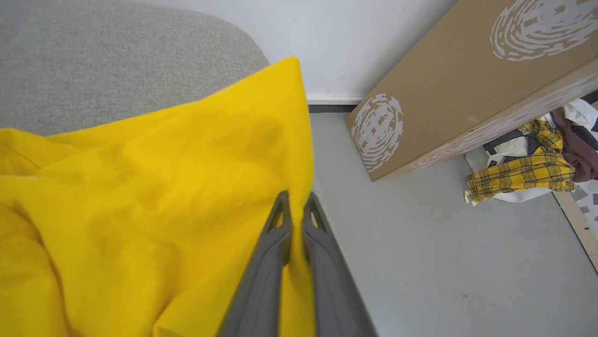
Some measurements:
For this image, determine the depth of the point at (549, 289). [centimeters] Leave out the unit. 79.2
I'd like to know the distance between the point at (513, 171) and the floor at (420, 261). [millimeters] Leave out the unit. 460
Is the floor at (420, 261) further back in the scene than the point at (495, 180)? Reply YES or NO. NO
